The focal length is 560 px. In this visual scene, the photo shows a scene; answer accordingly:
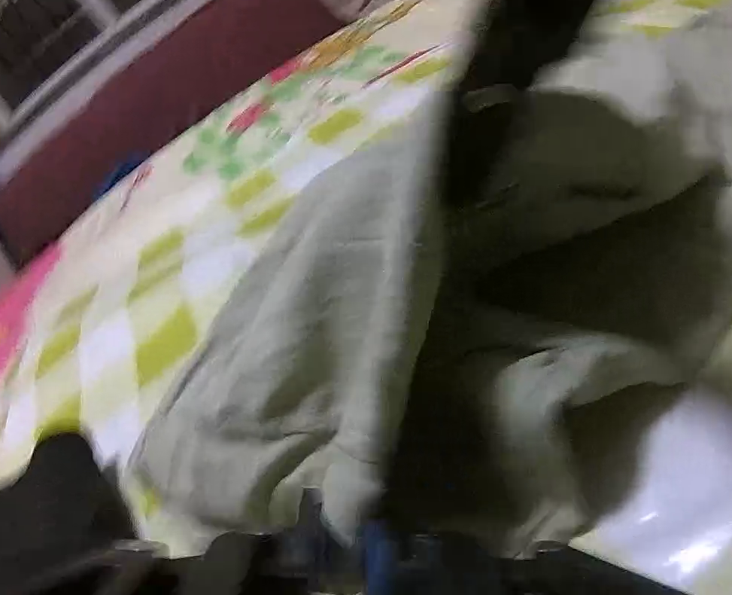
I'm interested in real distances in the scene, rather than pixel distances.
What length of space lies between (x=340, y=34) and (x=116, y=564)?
1.195m

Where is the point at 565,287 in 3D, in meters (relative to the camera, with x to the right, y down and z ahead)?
(0.071, -0.005, 0.193)

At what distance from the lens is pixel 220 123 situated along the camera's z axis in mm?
1001

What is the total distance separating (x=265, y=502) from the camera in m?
0.163

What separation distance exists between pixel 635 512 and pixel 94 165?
85.34 inches

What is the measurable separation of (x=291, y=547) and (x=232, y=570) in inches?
0.81

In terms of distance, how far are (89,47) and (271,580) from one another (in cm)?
242.5

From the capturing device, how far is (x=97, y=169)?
192.0cm

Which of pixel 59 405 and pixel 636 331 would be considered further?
pixel 59 405

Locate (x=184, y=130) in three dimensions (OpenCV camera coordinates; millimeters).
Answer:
(-659, -634, 1956)

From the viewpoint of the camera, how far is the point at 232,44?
1.925 m

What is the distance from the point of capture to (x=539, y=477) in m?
0.140

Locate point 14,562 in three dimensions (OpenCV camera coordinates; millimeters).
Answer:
(-165, 120, 204)

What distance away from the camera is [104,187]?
1.801m

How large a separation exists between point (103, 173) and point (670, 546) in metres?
2.163

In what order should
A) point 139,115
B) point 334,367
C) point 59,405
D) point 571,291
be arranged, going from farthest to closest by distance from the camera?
point 139,115, point 59,405, point 571,291, point 334,367

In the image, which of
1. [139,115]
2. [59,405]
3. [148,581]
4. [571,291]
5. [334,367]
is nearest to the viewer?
[148,581]

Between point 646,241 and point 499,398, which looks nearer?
point 499,398

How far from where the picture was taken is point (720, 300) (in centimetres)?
16.5

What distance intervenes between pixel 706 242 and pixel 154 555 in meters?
0.199

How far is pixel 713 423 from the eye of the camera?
0.140 m

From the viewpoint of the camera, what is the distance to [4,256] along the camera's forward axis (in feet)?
6.144
